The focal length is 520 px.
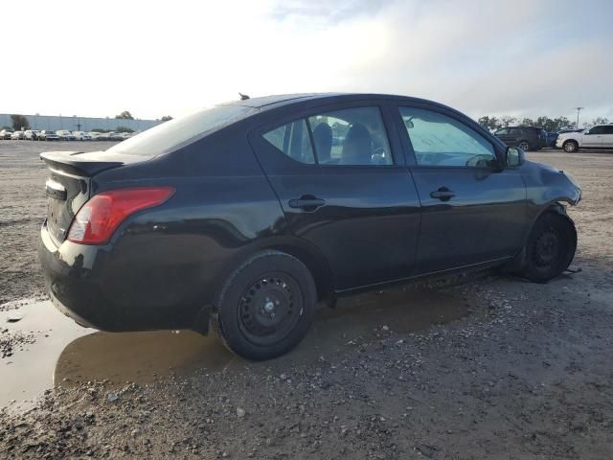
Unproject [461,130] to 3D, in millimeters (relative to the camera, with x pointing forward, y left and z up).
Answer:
(4379, -1307, 838)

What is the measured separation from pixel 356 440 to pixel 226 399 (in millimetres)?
787

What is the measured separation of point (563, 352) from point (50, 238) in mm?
3412

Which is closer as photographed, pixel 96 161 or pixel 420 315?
pixel 96 161

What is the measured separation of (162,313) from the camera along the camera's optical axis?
298 centimetres

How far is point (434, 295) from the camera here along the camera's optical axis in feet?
15.2

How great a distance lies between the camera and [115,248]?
277 cm

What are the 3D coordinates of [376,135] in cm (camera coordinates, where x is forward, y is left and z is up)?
(385, -52, 70)

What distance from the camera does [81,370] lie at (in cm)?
326

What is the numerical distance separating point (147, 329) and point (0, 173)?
15667 millimetres

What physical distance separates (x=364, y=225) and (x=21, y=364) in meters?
2.42

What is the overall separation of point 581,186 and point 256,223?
1222cm

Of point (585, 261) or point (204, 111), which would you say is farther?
point (585, 261)

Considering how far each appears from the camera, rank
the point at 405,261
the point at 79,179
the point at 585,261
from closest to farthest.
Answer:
the point at 79,179
the point at 405,261
the point at 585,261

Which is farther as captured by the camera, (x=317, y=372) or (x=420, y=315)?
(x=420, y=315)

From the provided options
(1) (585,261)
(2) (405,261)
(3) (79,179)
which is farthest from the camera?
(1) (585,261)

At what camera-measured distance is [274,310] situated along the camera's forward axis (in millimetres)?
3328

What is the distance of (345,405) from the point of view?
2.85 m

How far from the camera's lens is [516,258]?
4.73 m

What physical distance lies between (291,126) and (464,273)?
6.58 feet

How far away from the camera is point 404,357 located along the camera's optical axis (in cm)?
342

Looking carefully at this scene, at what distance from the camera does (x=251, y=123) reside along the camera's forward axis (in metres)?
3.30

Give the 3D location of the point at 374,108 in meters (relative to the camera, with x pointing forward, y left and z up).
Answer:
(3.86, -0.50, 0.90)
